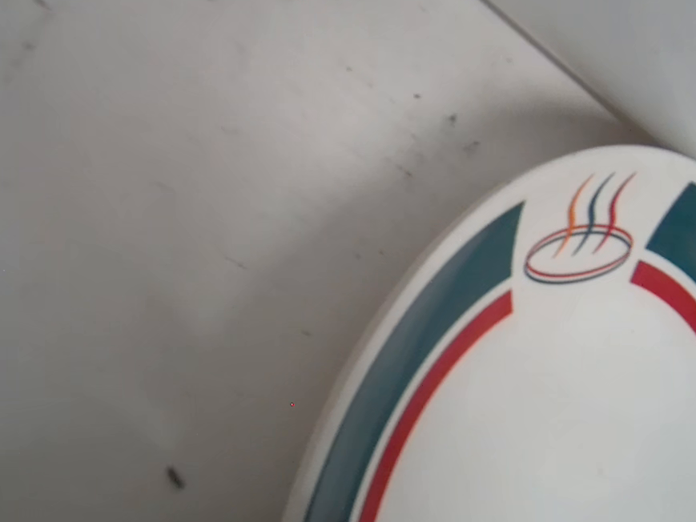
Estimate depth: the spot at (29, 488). ~7.4 cm
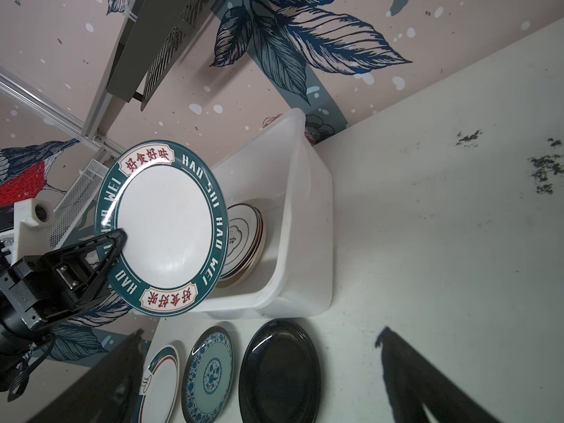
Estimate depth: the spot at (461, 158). ~33.9 cm
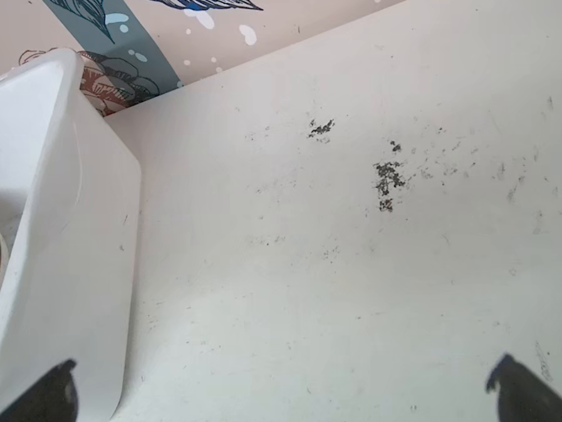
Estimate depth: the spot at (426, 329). ~30.7 cm
